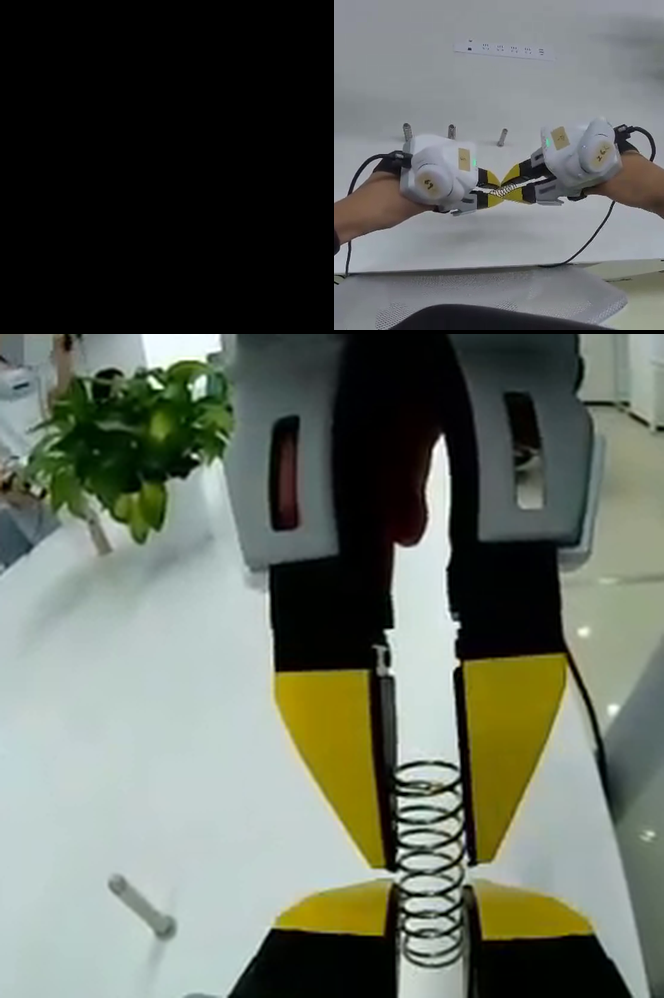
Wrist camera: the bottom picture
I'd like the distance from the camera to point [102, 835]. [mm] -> 348 millimetres
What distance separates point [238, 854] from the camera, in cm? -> 31.1 centimetres
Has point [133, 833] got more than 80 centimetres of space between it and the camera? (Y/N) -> N
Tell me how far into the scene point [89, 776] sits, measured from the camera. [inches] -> 16.0 inches
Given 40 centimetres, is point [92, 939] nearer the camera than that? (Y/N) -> Y
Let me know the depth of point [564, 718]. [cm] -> 33.3 centimetres
